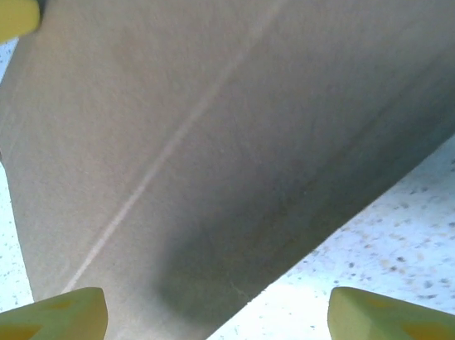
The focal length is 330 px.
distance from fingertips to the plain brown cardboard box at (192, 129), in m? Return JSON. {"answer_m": 0.053}
